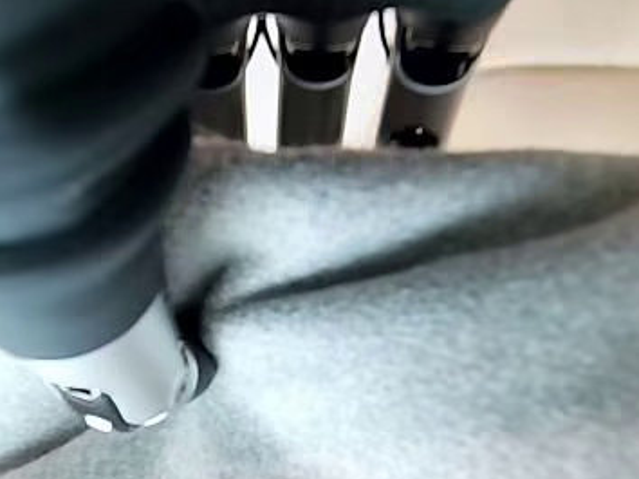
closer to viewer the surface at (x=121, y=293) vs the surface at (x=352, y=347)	the surface at (x=121, y=293)
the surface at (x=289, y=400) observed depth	10.3 cm
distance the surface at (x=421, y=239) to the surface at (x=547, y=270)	2.0 cm
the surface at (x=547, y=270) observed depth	10.2 cm
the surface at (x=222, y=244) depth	9.9 cm
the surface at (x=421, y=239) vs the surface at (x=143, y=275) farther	the surface at (x=421, y=239)
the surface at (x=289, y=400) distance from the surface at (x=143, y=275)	4.1 cm
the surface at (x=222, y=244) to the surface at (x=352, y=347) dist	2.9 cm
